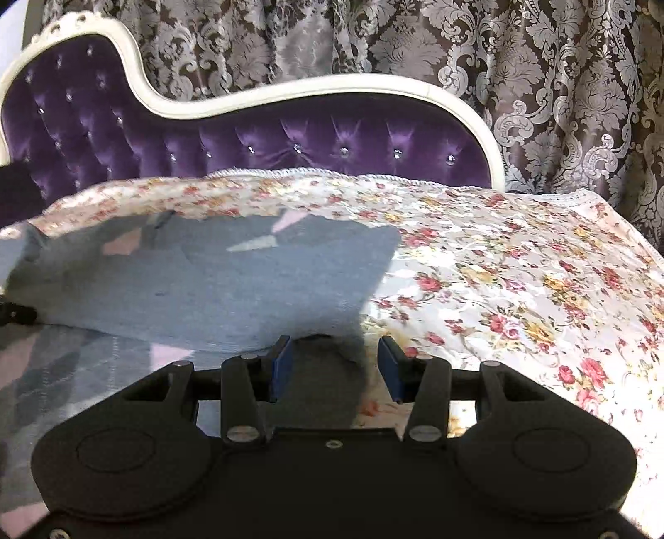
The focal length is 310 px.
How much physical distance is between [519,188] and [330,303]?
576 millimetres

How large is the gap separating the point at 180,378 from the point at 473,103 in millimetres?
667

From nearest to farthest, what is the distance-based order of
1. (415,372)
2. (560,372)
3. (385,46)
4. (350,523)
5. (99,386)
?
1. (350,523)
2. (415,372)
3. (99,386)
4. (560,372)
5. (385,46)

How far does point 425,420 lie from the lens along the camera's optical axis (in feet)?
0.202

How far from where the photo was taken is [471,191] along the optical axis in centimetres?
49.2

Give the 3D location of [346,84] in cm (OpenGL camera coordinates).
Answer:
(2.1, 35.5, -50.9)

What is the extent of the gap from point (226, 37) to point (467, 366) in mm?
761

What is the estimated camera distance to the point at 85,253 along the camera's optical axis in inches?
11.08

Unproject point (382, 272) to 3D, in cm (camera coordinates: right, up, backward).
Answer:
(4.0, 0.0, -26.3)

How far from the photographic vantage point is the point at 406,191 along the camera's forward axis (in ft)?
1.494

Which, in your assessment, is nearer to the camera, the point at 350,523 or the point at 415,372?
the point at 350,523

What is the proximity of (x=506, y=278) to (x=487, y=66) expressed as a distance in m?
0.499

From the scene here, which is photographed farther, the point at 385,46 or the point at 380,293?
the point at 385,46

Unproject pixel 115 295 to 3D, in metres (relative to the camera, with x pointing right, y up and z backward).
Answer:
(-0.191, -0.021, -0.218)

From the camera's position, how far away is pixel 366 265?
0.842 ft

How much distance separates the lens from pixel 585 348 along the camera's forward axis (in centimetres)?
17.8

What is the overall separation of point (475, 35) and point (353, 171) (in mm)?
392

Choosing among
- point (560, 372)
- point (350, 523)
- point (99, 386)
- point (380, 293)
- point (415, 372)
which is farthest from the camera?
point (380, 293)

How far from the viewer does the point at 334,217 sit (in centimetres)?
37.7

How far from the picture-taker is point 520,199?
466 millimetres

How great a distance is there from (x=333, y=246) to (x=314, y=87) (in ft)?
1.329

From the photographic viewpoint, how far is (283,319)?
0.205 metres

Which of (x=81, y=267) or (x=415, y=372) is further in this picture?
(x=81, y=267)
